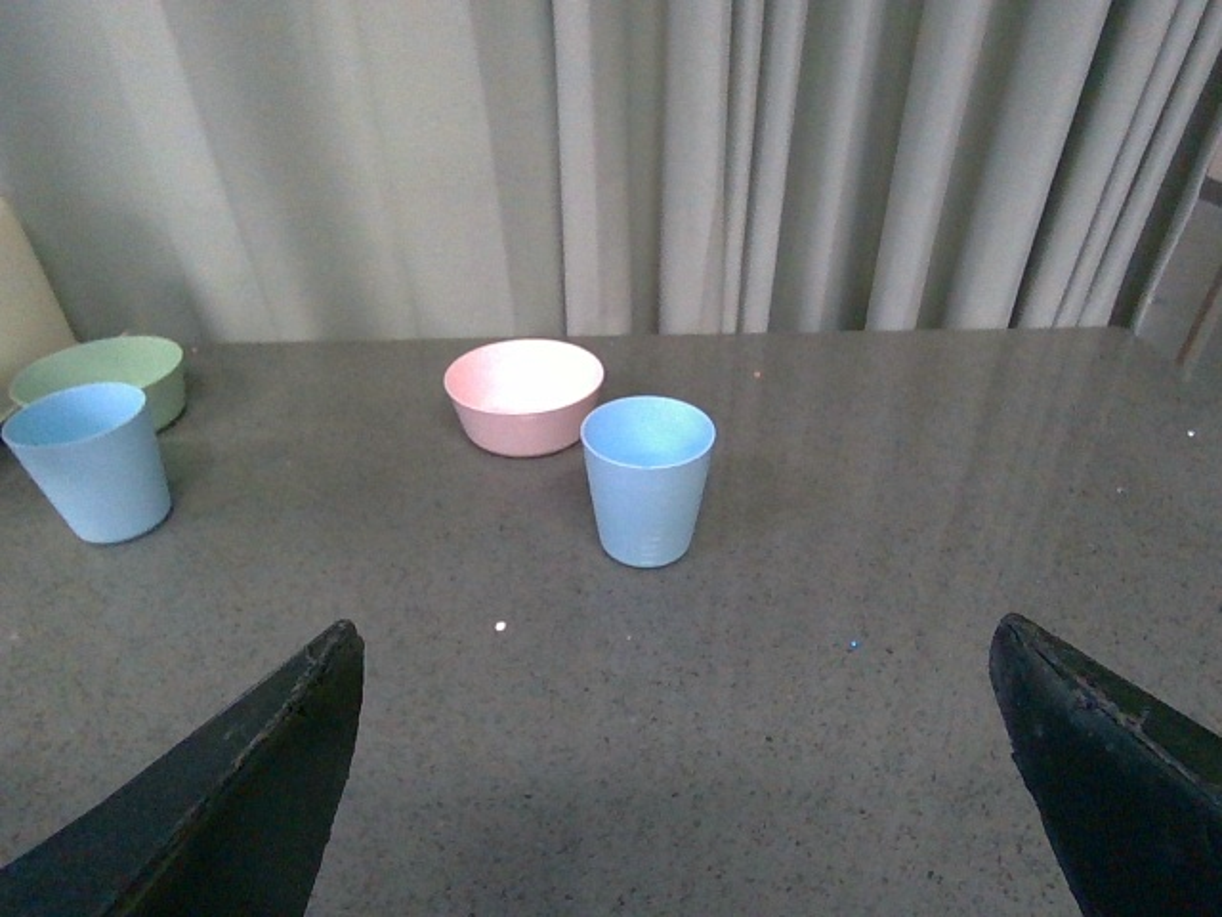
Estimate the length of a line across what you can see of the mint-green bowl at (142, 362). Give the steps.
True span ≈ 12.4 cm
Opposite edges: (35, 362), (184, 387)
Span in pixels = √((184 - 35)² + (387 - 362)²) = 151 px
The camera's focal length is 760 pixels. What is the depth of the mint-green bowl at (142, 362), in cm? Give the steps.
Depth = focal length · true span / span in pixels = 760 · 12.4 / 151 = 62.4 cm
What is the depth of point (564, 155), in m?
0.625
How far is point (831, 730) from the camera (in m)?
0.357
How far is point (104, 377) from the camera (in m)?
0.626
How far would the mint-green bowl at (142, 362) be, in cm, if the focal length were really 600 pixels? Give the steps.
Depth = focal length · true span / span in pixels = 600 · 12.4 / 151 = 49.3 cm
